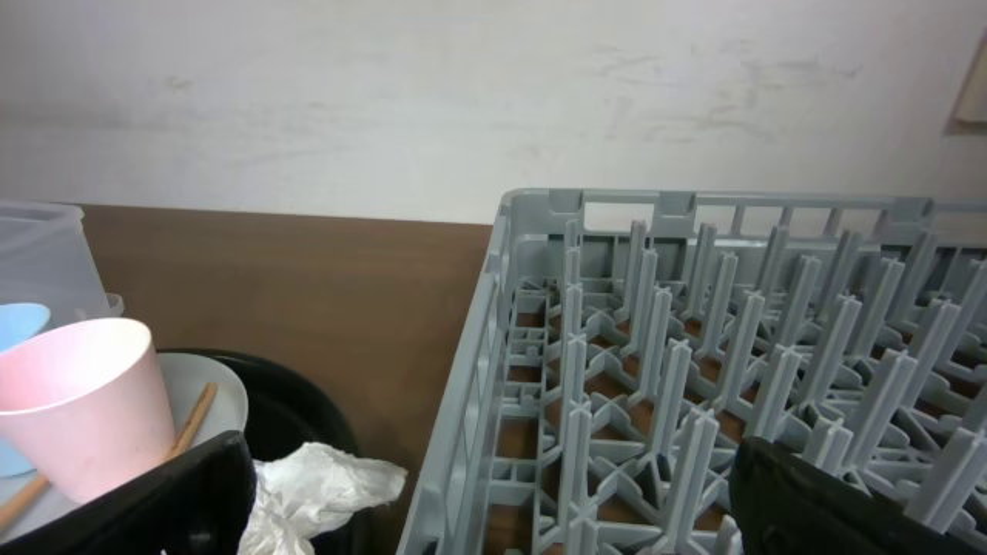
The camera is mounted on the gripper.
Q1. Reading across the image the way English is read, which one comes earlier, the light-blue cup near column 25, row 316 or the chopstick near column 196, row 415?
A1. The light-blue cup

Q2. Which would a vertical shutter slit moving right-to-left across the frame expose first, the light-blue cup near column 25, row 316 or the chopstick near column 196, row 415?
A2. The chopstick

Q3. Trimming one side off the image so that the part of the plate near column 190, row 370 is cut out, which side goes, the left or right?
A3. Left

